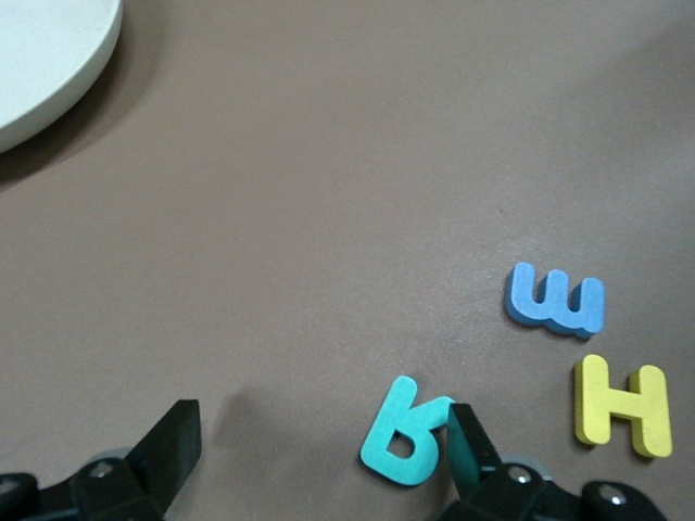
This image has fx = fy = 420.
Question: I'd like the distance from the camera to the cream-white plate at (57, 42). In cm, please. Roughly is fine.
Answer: It's roughly 24 centimeters from the lens.

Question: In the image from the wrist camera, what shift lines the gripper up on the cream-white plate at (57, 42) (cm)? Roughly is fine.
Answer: Correction is 16 centimeters left and 18 centimeters up.

